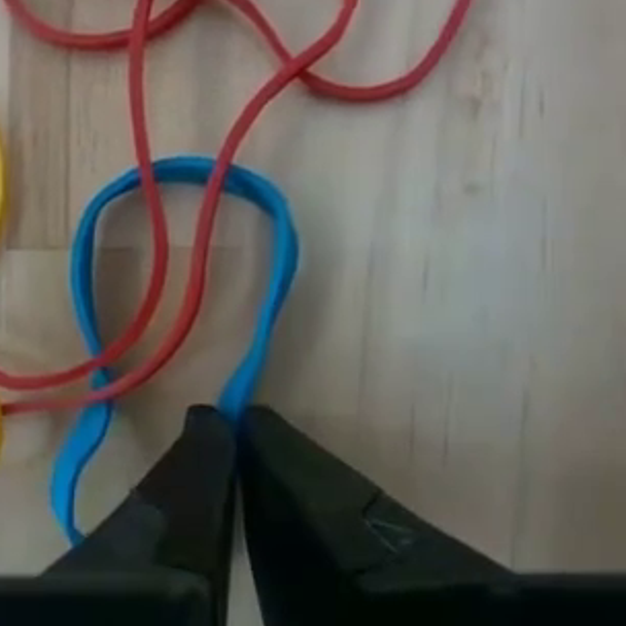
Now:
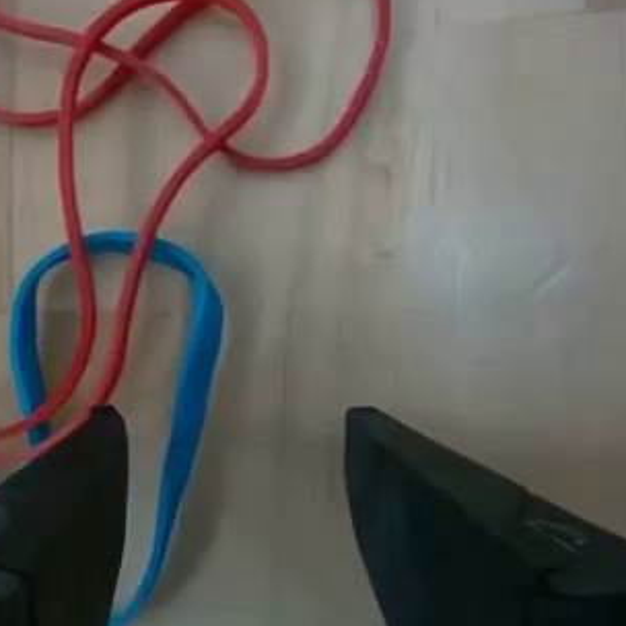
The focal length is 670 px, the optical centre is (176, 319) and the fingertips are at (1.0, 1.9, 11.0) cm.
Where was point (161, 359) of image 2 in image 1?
[234, 297]
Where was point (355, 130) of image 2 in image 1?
[443, 61]
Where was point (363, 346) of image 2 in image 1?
[449, 285]
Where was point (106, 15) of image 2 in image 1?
out of view
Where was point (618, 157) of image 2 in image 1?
out of view
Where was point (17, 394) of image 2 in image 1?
[76, 336]
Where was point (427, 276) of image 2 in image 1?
[515, 215]
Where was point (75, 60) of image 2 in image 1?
out of view
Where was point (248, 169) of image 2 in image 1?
[329, 99]
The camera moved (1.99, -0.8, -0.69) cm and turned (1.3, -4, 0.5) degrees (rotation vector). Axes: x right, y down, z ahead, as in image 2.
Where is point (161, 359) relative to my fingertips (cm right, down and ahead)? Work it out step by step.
In image 1: (234, 297)
Lens distortion: small
Without the rotation = (234, 297) rotated by (-1.3, 4, -0.5) degrees = (281, 311)
Parallax in x = 281 - 161 = 120 px
Pixels from centre = 281 - 176 = 105 px
Depth = (focal length · move right - pixels from centre · move ahead) / parallax = (670 · 1.99 - 105 · (-0.69)) / 120 = (1333.3 - (-72.45)) / 120 = 1405.75 / 120 = 11.7 cm
Right of the camera = (x - centre x) · depth / focal length = (161 - 176) · 11.7 / 670 = -0.3 cm
Down from the camera = (y - centre y) · depth / focal length = (359 - 319) · 11.7 / 670 = 0.7 cm
Offset = (right, down, depth) - fingertips = (-0.3, 0.7, 11.7) - (1.0, 1.9, 11.0) = (-1.3, -1.2, 0.7) cm
Between the fingers? maybe
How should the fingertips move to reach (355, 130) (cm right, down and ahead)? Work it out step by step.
In image 1: (443, 61)
Lens distortion: small
Without the rotation = (443, 61) rotated by (-1.3, 4, -0.5) degrees = (494, 68)
Parallax in x = 494 - 355 = 139 px
Pixels from centre = 494 - 176 = 318 px
Depth = (focal length · move right - pixels from centre · move ahead) / parallax = (670 · 1.99 - 318 · (-0.69)) / 139 = (1333.3 - (-219.42)) / 139 = 1552.72 / 139 = 11.2 cm
Right of the camera = (x - centre x) · depth / focal length = (355 - 176) · 11.2 / 670 = 3.0 cm
Down from the camera = (y - centre y) · depth / focal length = (130 - 319) · 11.2 / 670 = -3.2 cm
Offset = (right, down, depth) - fingertips = (3.0, -3.2, 11.2) - (1.0, 1.9, 11.0) = (2.0, -5.1, 0.2) cm
Between the fingers? no
